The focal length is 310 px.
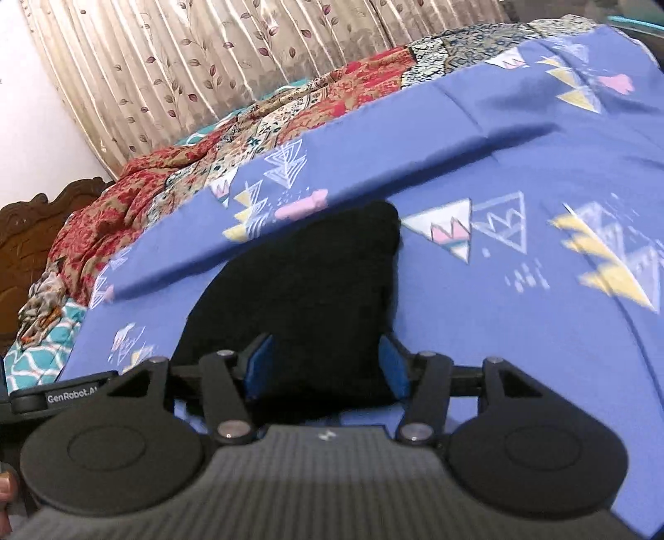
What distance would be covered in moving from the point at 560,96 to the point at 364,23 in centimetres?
85.3

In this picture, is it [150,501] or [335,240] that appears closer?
[150,501]

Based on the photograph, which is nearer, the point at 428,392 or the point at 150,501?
the point at 150,501

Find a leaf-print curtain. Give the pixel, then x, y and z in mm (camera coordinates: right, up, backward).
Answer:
[207,54], at (-467, 843, -917)

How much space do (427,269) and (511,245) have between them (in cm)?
7.9

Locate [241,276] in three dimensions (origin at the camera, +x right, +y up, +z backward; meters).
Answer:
(-0.085, -0.005, -0.297)

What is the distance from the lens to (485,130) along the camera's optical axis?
1.174 feet

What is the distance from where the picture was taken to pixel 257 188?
1.658 ft

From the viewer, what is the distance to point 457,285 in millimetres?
236

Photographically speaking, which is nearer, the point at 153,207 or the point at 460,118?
the point at 460,118

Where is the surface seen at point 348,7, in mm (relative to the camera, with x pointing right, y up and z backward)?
(76, 949, -809)

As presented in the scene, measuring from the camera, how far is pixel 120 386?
68 millimetres

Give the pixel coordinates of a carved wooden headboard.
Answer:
[29, 232]

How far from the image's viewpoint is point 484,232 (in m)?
0.263

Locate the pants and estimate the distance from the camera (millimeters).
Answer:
(307, 290), 238 millimeters

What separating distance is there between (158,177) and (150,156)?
13.39 inches

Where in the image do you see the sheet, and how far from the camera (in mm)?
[518,332], 176 mm

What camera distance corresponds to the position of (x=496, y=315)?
0.197 metres

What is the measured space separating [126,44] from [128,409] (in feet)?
4.974

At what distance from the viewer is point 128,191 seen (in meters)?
0.816

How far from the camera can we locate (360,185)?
41.4 centimetres
